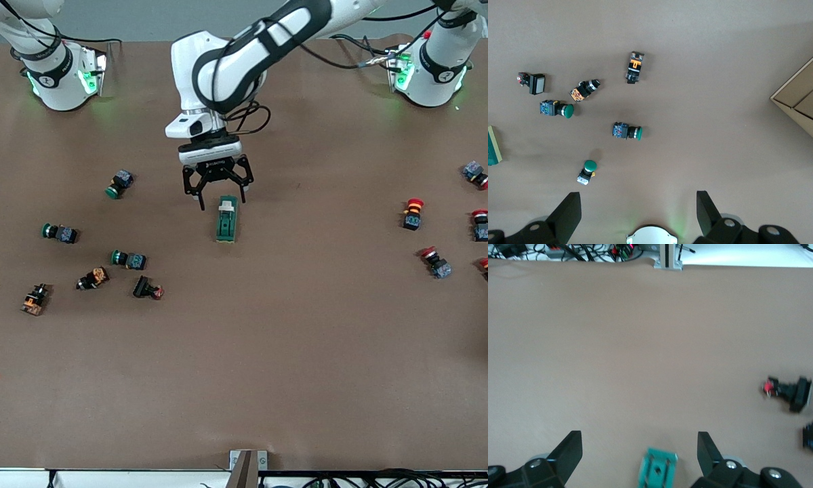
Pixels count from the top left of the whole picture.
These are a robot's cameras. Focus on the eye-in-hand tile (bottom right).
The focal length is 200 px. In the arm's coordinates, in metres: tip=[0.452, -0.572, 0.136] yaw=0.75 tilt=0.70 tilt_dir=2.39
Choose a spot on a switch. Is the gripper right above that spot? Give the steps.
Switch: at (657, 472)
Where the gripper would land: (649, 463)
Offset right in the picture: about 0.010 m
Offset up in the picture: about -0.010 m
Picture right, in the arm's axes = (cos(yaw), sin(yaw)) = (cos(0.75), sin(0.75)) = (0.732, 0.682)
Picture up, in the arm's axes = (-sin(yaw), cos(yaw)) = (-0.682, 0.732)
Move = offset right * picture right + offset up * picture up = 0.010 * (0.732, 0.682) + (-0.010) * (-0.682, 0.732) = (0.014, 0.000) m
Target = tip + move = (0.452, -0.572) + (0.014, 0.000) = (0.466, -0.572) m
Length of the move = sqrt(0.014^2 + 0.000^2) = 0.014 m
Lined up (within 0.02 m)? 0.014 < 0.02, so yes
